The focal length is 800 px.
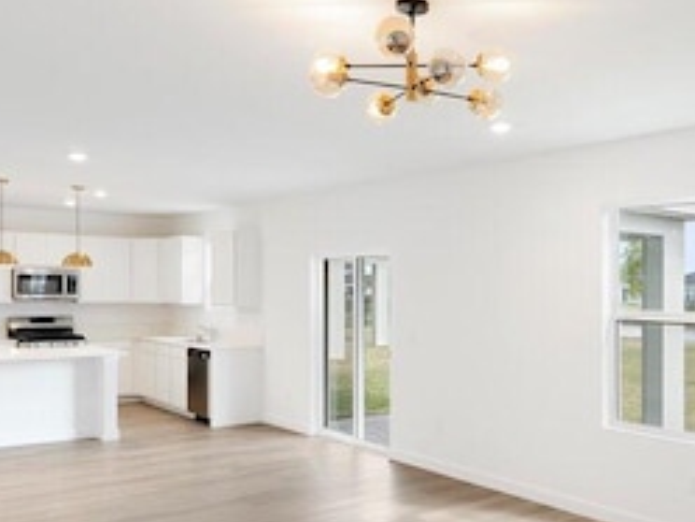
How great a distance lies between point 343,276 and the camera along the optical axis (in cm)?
839

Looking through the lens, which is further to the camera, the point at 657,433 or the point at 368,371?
the point at 368,371

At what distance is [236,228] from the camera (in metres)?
9.85

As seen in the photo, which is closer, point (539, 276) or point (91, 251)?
point (539, 276)

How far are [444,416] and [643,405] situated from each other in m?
1.94

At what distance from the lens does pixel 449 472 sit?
6.44 m

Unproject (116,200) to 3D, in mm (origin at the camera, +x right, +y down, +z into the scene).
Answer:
(-2532, -652, 9843)

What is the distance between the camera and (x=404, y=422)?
23.0 feet

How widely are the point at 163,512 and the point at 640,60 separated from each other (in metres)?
4.31

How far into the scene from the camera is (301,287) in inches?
343

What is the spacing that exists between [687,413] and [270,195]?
528 centimetres

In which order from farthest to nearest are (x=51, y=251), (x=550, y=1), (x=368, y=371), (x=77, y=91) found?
(x=51, y=251), (x=368, y=371), (x=77, y=91), (x=550, y=1)

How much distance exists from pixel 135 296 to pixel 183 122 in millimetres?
6459

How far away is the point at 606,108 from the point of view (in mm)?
4178

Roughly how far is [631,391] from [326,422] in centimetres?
418

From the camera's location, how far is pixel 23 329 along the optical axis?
10640mm

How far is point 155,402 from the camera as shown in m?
10.8

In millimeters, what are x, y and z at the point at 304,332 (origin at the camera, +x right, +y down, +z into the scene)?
(-398, 782, 8694)

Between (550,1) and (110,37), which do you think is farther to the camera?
(110,37)

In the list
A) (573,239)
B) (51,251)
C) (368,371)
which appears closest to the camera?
(573,239)

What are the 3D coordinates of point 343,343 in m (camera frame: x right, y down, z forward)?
(0.01, 0.89, 8.48)

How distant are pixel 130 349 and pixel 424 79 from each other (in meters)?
9.42

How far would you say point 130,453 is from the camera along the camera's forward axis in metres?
7.79
